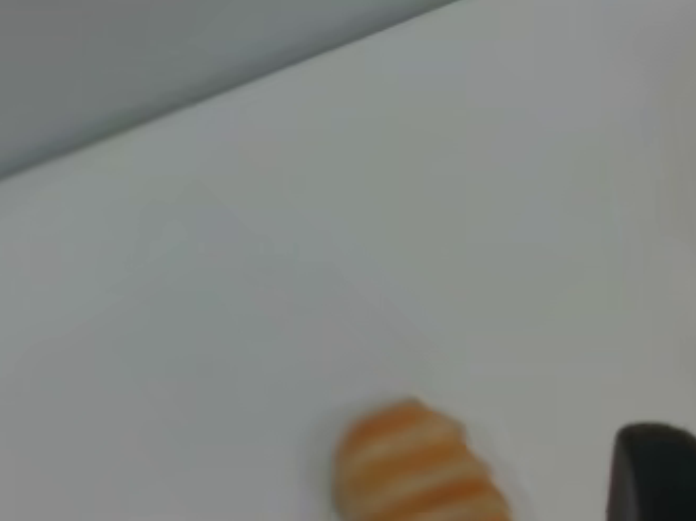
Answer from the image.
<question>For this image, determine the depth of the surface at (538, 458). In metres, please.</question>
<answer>0.562 m</answer>
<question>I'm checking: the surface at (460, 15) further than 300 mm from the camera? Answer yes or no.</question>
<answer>yes</answer>
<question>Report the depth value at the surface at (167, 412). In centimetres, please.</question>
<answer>59.6 cm</answer>
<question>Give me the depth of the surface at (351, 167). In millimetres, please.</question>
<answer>660 mm</answer>
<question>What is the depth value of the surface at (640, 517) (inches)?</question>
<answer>4.1 in</answer>
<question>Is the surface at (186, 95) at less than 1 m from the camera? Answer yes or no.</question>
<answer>yes</answer>
